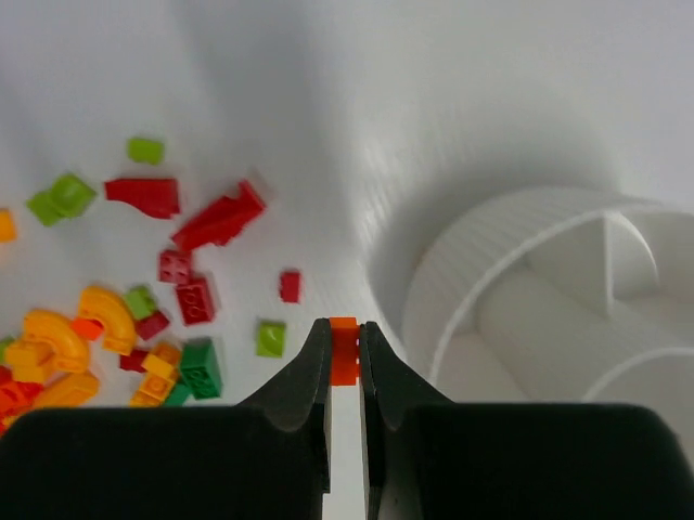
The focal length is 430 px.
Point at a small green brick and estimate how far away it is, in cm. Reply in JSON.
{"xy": [271, 333], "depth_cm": 24.7}
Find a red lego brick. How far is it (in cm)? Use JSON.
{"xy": [196, 303], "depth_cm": 23.8}
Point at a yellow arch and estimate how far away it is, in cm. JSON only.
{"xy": [102, 306], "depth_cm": 23.6}
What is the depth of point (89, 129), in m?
0.215
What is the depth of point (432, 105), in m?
0.223
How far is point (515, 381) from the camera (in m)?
0.182
